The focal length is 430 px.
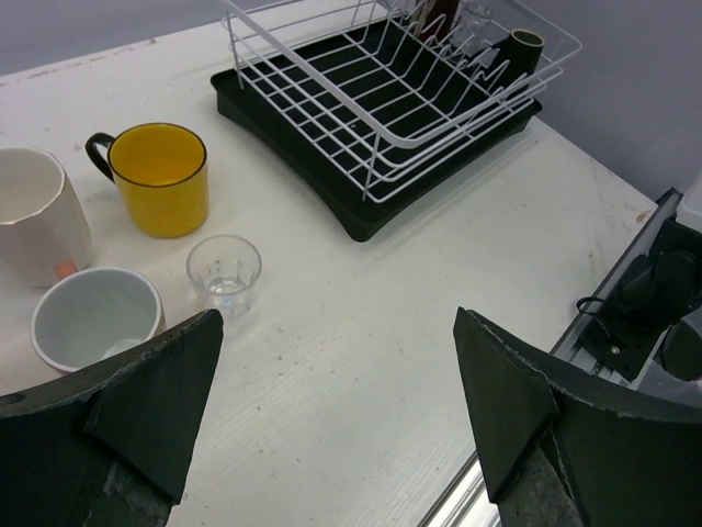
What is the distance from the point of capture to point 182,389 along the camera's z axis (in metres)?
0.117

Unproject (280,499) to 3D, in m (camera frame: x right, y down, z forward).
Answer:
(-0.063, 0.189, 0.346)

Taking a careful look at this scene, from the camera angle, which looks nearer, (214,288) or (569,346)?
(214,288)

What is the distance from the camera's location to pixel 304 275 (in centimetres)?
46.5

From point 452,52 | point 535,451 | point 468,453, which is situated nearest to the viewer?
point 535,451

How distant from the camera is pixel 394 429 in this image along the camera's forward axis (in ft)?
1.298

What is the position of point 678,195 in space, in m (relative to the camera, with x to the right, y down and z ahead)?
(0.524, -0.116, 0.691)

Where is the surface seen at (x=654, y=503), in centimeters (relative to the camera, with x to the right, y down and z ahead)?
(4.0, 3.2, 5.7)

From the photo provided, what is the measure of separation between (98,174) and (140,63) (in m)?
0.217

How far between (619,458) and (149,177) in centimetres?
49.3

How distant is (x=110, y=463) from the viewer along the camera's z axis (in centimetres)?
8.5

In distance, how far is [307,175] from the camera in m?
0.500

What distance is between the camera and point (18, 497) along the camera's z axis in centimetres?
6.2

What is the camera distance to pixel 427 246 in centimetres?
52.5

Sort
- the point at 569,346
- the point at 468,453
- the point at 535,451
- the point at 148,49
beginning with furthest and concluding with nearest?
the point at 148,49
the point at 569,346
the point at 468,453
the point at 535,451

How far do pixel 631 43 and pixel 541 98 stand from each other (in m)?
0.156

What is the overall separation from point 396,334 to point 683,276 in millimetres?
294

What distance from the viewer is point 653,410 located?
0.063 metres

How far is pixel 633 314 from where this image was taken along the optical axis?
49.3 centimetres

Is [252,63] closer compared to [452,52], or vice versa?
[252,63]

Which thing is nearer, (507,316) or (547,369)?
(547,369)

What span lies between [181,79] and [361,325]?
0.435 m

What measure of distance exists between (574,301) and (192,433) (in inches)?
20.27
